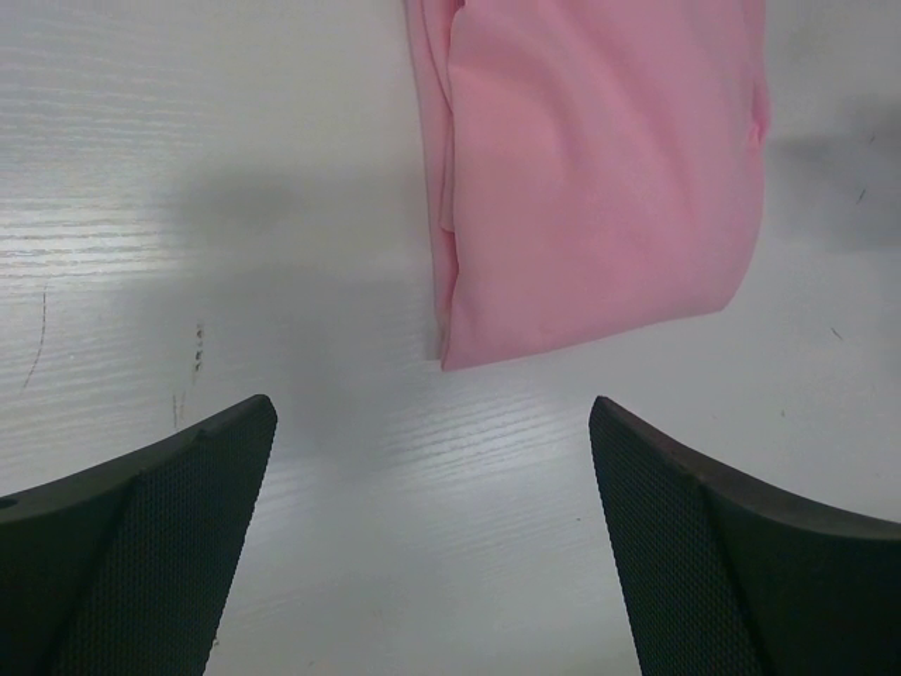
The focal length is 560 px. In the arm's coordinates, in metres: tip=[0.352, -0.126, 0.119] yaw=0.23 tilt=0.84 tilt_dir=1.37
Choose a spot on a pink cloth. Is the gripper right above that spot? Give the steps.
Pink cloth: at (596, 127)
Where the gripper would land: (336, 349)
Offset right in the image: about 0.100 m
Offset up in the image: about 0.095 m
Image right, in the arm's axes = (cos(yaw), sin(yaw)) = (cos(0.23), sin(0.23)) = (0.974, 0.228)
Image up, in the arm's axes = (-sin(yaw), cos(yaw)) = (-0.228, 0.974)
Move = offset right * image right + offset up * image up = 0.100 * (0.974, 0.228) + 0.095 * (-0.228, 0.974) = (0.076, 0.115) m
Goal = tip + move = (0.352, -0.126) + (0.076, 0.115) = (0.428, -0.011) m
Distance to move = sqrt(0.076^2 + 0.115^2) = 0.138 m
Lined up (within 0.02 m)? 0.138 >= 0.02, so no
